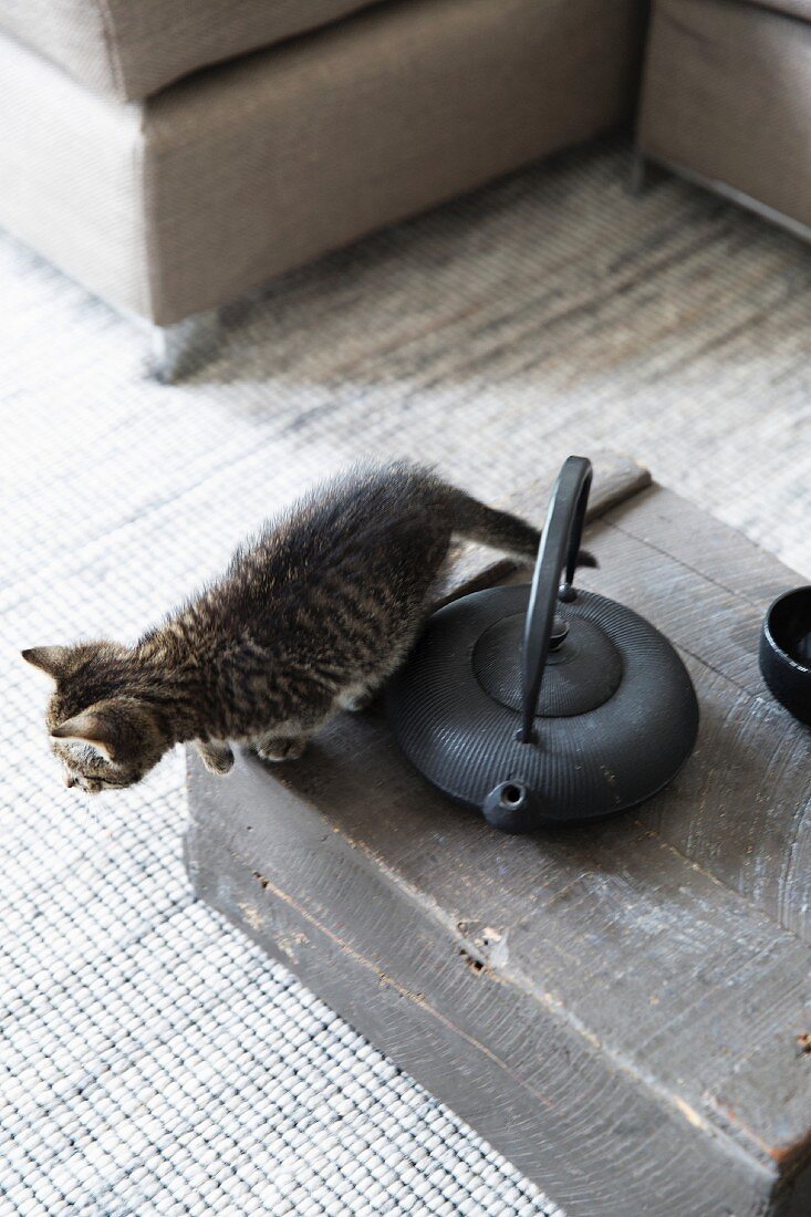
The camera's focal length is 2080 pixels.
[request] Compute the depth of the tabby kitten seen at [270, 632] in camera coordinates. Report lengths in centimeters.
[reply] 118.5
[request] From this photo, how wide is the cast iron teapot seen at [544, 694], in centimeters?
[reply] 16.3
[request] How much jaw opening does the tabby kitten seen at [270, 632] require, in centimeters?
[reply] 10.8
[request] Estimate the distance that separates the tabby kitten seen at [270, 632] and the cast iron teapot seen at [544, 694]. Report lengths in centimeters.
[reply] 16.1
